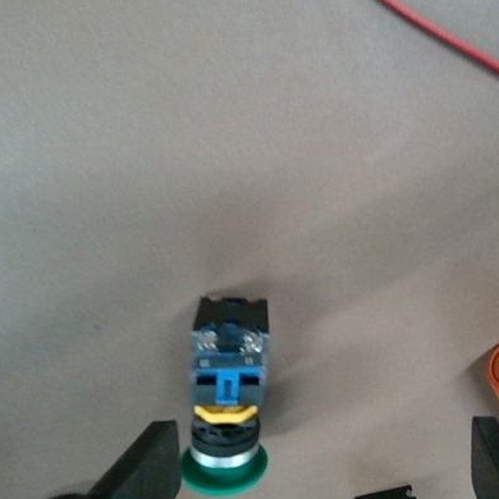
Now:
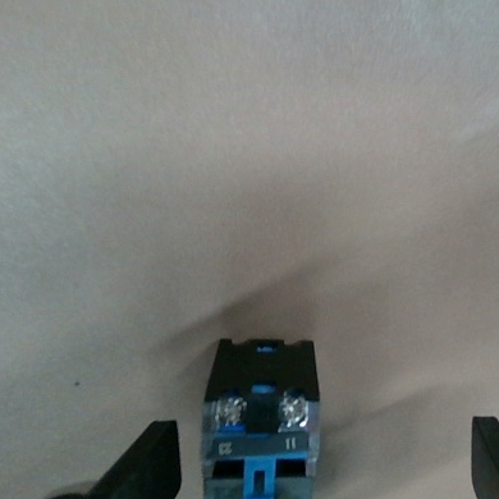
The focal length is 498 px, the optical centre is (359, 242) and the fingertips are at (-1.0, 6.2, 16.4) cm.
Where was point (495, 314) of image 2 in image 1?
[399, 285]
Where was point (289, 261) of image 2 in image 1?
[250, 242]
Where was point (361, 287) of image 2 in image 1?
[301, 262]
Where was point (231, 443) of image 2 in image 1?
[209, 360]
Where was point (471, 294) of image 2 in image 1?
[381, 270]
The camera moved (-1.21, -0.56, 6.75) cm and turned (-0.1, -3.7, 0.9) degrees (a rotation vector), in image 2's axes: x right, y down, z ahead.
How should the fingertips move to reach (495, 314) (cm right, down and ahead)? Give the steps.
Same point in image 1: (399, 285)
Lens distortion: small
Corrected for the turn = (399, 285) rotated by (0.1, 3.7, -0.9) degrees = (432, 284)
Parallax in x = 432 − 495 = -63 px
Pixels from centre = 432 − 359 = 73 px
Depth = (focal length × move right − pixels from centre × move ahead) / parallax = (498 × (-1.21) − 73 × 6.75) / (-63) = (-602.58 − 492.75) / (-63) = -1095.33 / (-63) = 17.4 cm
Right of the camera = (x − centre x) × depth / focal length = (495 − 359) × 17.4 / 498 = 4.8 cm
Down from the camera = (y − centre y) × depth / focal length = (314 − 242) × 17.4 / 498 = 2.5 cm
From the fingertips = (right, down, depth) − fingertips = (4.8, 2.5, 17.4) − (-1.0, 6.2, 16.4) = (5.8, -3.7, 1.0) cm
Between the fingers? no
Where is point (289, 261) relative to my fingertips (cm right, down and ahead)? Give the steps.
Same point in image 1: (250, 242)
Lens distortion: small
Corrected for the turn = (250, 242) rotated by (0.1, 3.7, -0.9) degrees = (283, 243)
Parallax in y = 243 − 261 = -18 px
Pixels from centre = 243 − 242 = 1 px
Depth = (focal length × move down − pixels from centre × move ahead) / parallax = (498 × (-0.56) − 1 × 6.75) / (-18) = (-278.88 − 6.75) / (-18) = -285.63 / (-18) = 15.9 cm
Right of the camera = (x − centre x) × depth / focal length = (289 − 359) × 15.9 / 498 = -2.2 cm
Down from the camera = (y − centre y) × depth / focal length = (261 − 242) × 15.9 / 498 = 0.6 cm
From the fingertips = (right, down, depth) − fingertips = (-2.2, 0.6, 15.9) − (-1.0, 6.2, 16.4) = (-1.2, -5.6, -0.5) cm
Between the fingers? no
